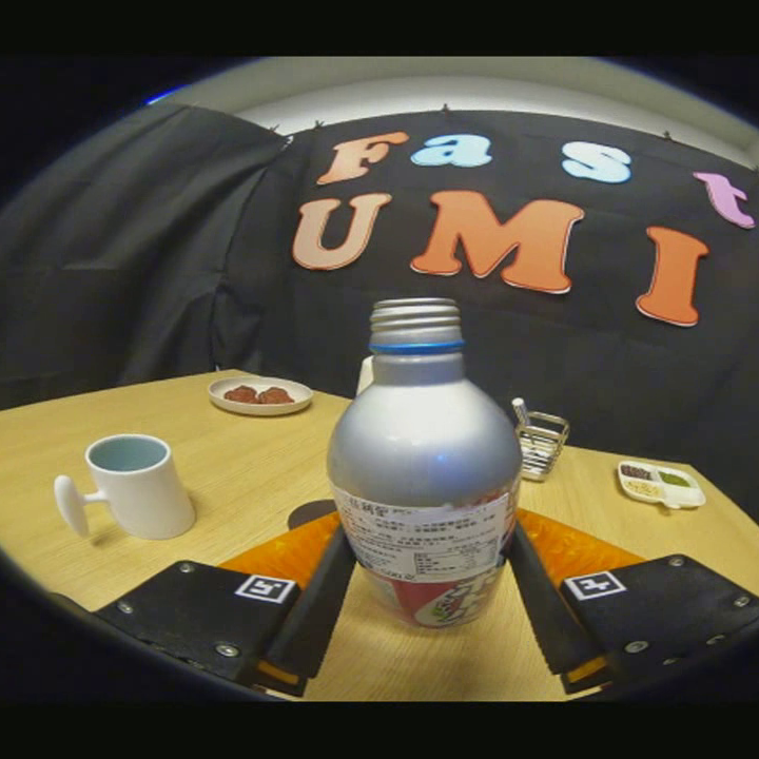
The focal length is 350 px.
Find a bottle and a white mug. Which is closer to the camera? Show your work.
Bottle: at (423, 451), depth ≈ 9.3 cm
White mug: at (141, 491), depth ≈ 18.6 cm
Compare the depths: 9.3 < 18.6
Closer to the camera: bottle
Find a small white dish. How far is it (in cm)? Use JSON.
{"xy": [258, 409], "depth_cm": 55.3}
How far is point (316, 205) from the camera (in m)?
0.84
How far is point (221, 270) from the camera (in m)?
0.84
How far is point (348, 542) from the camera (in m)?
0.12
